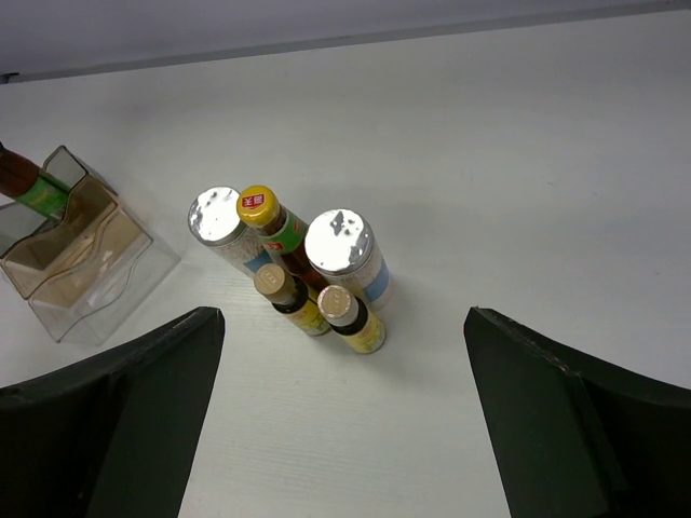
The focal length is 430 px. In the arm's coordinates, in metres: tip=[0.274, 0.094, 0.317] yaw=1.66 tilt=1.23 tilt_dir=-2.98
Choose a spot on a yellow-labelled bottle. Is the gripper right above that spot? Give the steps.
Yellow-labelled bottle: at (358, 326)
Going straight down, the gripper lands at: (412, 384)
Offset right in the picture ≈ -0.034 m
Offset up in the picture ≈ 0.041 m
Picture right, in the arm's axes = (cos(yaw), sin(yaw)) = (cos(1.66), sin(1.66)) = (-0.089, 0.996)
Picture up, in the arm's axes = (-sin(yaw), cos(yaw)) = (-0.996, -0.089)
Move = offset right · picture right + offset up · picture up = -0.034 · (-0.089, 0.996) + 0.041 · (-0.996, -0.089) = (-0.038, -0.038) m
Goal = tip + move = (0.274, 0.094) + (-0.038, -0.038) = (0.236, 0.056) m
Length of the move = √((-0.038)² + (-0.038)²) = 0.054 m
Lined up (within 0.02 m)? 0.054 ≥ 0.02, so no
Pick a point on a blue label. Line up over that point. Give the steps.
Blue label: at (378, 286)
Going straight down, the gripper lands at: (412, 384)
Offset right in the picture ≈ -0.022 m
Offset up in the picture ≈ 0.087 m
Picture right, in the arm's axes = (cos(yaw), sin(yaw)) = (cos(1.66), sin(1.66)) = (-0.089, 0.996)
Picture up, in the arm's axes = (-sin(yaw), cos(yaw)) = (-0.996, -0.089)
Move = offset right · picture right + offset up · picture up = -0.022 · (-0.089, 0.996) + 0.087 · (-0.996, -0.089) = (-0.085, -0.030) m
Goal = tip + move = (0.274, 0.094) + (-0.085, -0.030) = (0.189, 0.064) m
Length of the move = √((-0.085)² + (-0.030)²) = 0.090 m
Lined up before the move (within 0.02 m)? 0.090 ≥ 0.02, so no
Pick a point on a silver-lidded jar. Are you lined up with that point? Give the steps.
Silver-lidded jar: at (217, 227)
Going straight down, the gripper lands at: (412, 384)
Offset right in the picture ≈ -0.154 m
Offset up in the picture ≈ 0.128 m
Picture right, in the arm's axes = (cos(yaw), sin(yaw)) = (cos(1.66), sin(1.66)) = (-0.089, 0.996)
Picture up, in the arm's axes = (-sin(yaw), cos(yaw)) = (-0.996, -0.089)
Move = offset right · picture right + offset up · picture up = -0.154 · (-0.089, 0.996) + 0.128 · (-0.996, -0.089) = (-0.114, -0.165) m
Goal = tip + move = (0.274, 0.094) + (-0.114, -0.165) = (0.160, -0.071) m
Length of the move = √((-0.114)² + (-0.165)²) = 0.201 m
Lined up (within 0.02 m)? 0.201 ≥ 0.02, so no
